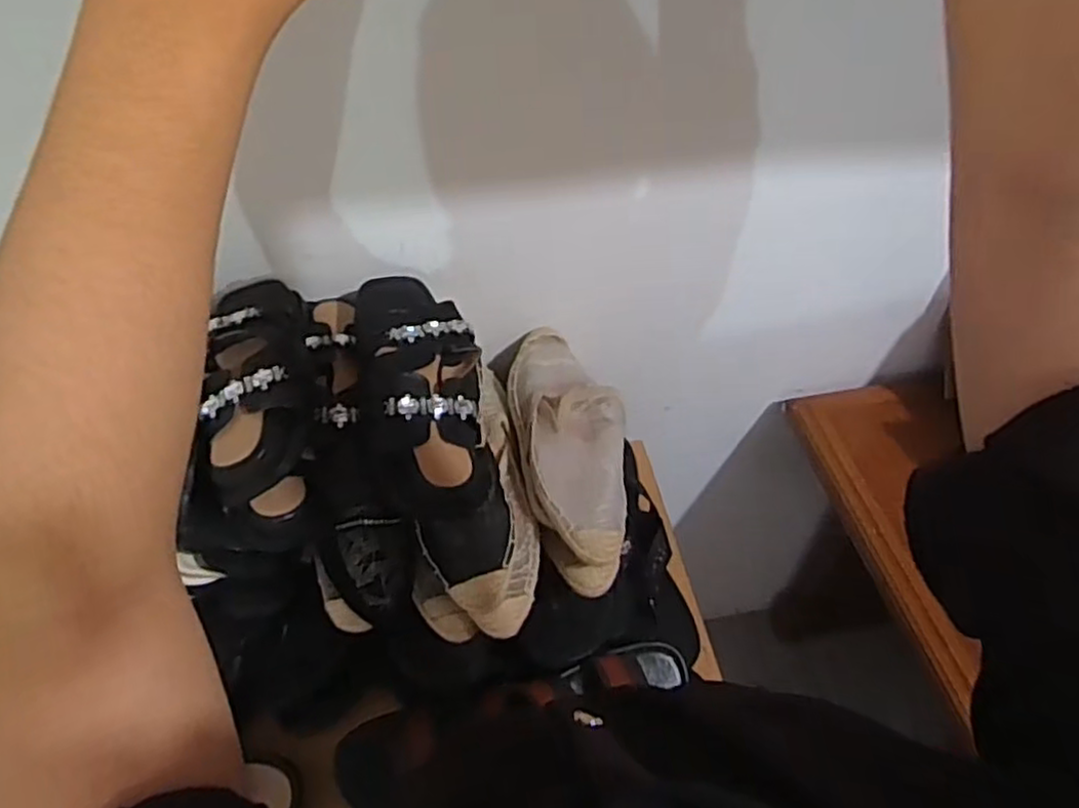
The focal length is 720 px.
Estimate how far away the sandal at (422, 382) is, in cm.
67.4
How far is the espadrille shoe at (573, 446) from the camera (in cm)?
74.7
